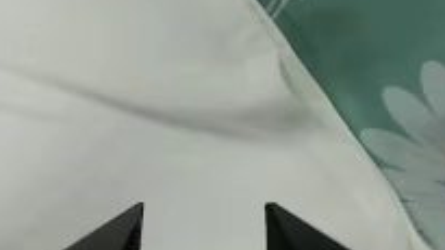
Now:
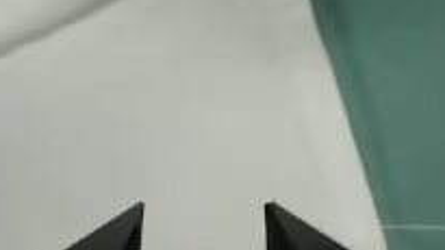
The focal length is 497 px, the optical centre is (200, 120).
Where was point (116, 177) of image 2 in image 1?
hidden
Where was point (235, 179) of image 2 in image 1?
[201, 227]
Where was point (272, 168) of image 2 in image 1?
[223, 209]
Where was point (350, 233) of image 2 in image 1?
out of view
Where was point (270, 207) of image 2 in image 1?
on the gripper
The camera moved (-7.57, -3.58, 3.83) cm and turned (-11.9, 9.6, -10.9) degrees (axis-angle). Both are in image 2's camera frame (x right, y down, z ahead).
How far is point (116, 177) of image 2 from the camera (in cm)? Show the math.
In image 1: hidden, so can't triangulate
Depth: about 31.8 cm
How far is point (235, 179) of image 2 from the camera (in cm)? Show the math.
In image 1: (201, 227)
Lens distortion: small
Without the rotation = (201, 227) rotated by (11.9, -9.6, 10.9) degrees = (108, 114)
Disparity in x = 108 - 235 = -127 px
Pixels from centre = 108 - 200 = -92 px
Depth = (focal length * move right - pixels from centre * move ahead) / disparity = (497 * (-7.57) - (-92) * 3.83) / (-127) = (-3762.29 - (-352.36)) / (-127) = -3409.93 / (-127) = 26.8 cm
